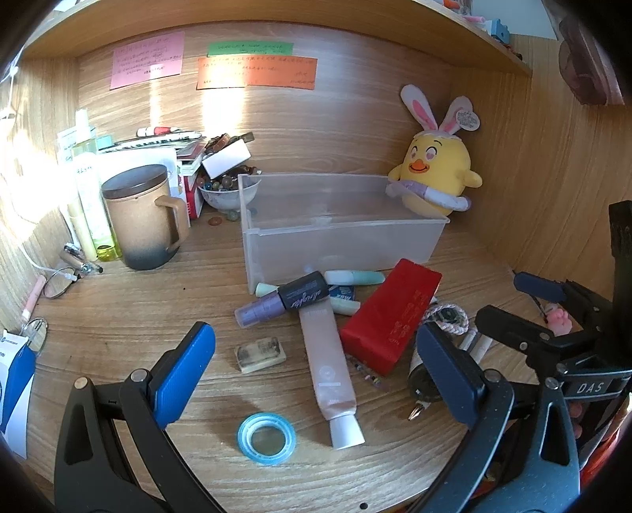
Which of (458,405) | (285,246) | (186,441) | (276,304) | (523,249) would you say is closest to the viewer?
(458,405)

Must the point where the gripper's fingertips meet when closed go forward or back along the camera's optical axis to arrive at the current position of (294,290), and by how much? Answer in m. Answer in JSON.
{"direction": "forward", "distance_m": 0.084}

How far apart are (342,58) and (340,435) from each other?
0.526 m

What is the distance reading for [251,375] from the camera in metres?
0.177

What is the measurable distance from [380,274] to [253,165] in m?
0.308

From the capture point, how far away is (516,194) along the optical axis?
0.315 meters

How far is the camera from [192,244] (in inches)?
12.21

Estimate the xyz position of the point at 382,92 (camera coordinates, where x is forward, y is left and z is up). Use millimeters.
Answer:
(392, -132, 327)

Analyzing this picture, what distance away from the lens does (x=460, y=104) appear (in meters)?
0.366

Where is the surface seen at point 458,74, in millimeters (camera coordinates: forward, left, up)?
(360, -320, 409)

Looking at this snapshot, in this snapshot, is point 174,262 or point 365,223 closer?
point 365,223

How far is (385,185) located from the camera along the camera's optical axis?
0.406 metres

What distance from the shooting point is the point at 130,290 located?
0.744ft

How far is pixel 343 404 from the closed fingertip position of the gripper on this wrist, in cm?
7.6

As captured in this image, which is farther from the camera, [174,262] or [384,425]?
[174,262]

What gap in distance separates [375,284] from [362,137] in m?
0.320

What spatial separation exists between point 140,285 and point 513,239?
585mm

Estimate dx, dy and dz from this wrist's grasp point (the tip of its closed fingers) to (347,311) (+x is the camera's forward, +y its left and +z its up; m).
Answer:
(0.104, -0.031, -0.021)

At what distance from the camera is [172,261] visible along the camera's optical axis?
279mm

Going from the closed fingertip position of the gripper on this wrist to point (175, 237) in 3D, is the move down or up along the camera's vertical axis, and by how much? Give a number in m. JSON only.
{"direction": "up", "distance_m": 0.057}

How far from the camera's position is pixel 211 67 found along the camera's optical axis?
11.39 inches

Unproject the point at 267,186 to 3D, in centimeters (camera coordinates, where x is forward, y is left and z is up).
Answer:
(34.6, 7.2, 10.3)

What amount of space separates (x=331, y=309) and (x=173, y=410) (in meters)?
0.173

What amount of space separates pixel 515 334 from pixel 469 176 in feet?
1.138

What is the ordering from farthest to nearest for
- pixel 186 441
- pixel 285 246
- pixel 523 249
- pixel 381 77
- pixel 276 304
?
1. pixel 381 77
2. pixel 523 249
3. pixel 285 246
4. pixel 276 304
5. pixel 186 441

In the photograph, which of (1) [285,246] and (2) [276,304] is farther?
(1) [285,246]

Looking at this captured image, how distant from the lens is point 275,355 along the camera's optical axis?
18.5cm
